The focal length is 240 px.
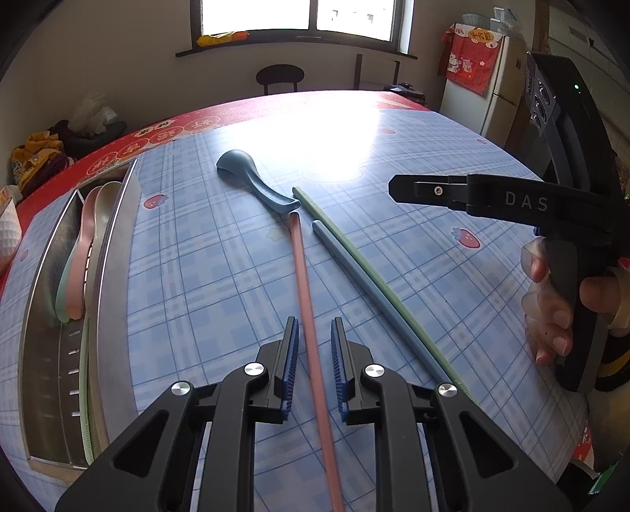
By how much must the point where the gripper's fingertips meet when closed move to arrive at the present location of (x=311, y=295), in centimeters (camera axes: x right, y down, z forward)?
(-0.1, -1.5, 1.5)

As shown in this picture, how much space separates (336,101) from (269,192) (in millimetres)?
411

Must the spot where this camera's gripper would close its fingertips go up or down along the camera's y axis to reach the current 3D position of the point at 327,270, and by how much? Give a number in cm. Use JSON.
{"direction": "up", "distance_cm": 2.9}

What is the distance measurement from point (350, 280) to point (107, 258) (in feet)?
0.520

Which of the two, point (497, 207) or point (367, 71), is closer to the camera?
point (497, 207)

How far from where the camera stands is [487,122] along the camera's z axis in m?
1.143

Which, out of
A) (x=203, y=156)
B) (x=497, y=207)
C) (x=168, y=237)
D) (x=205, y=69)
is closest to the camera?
(x=497, y=207)

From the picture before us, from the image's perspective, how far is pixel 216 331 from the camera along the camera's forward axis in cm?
12.7

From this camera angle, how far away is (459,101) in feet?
4.092

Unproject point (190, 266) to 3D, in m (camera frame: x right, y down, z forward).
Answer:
(-0.086, 0.003, 0.156)

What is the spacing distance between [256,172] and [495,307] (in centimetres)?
23.8

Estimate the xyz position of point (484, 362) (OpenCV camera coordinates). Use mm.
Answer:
(108, 63, 115)

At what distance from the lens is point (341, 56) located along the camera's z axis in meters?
1.041

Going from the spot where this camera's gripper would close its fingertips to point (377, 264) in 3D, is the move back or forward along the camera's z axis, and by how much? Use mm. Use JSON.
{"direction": "forward", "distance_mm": 32}

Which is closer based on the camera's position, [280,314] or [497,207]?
[497,207]

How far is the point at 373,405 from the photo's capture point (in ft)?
0.215

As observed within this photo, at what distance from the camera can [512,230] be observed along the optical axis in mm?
200

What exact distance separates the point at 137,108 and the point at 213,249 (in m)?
1.217

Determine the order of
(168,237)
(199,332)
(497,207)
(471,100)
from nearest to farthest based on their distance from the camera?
(497,207)
(199,332)
(168,237)
(471,100)

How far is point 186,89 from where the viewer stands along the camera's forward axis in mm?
837

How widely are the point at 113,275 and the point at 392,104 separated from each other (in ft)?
2.132

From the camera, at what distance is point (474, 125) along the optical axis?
1244 millimetres

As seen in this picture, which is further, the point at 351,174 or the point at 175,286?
the point at 351,174

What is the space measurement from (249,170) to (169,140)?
0.789 feet

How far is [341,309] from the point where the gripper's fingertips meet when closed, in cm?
2.1

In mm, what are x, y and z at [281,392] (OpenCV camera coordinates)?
(-10, 39, 65)

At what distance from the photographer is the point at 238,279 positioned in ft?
0.495
